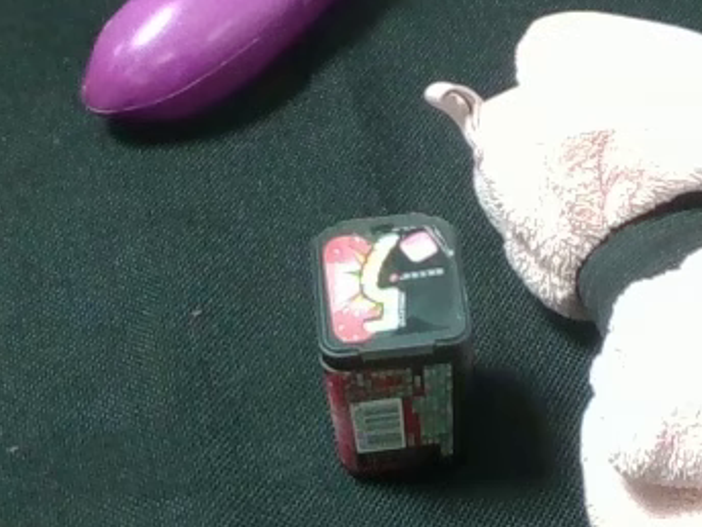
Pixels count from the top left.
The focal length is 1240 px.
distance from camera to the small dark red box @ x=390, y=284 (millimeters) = 341
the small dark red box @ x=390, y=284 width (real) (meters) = 0.040
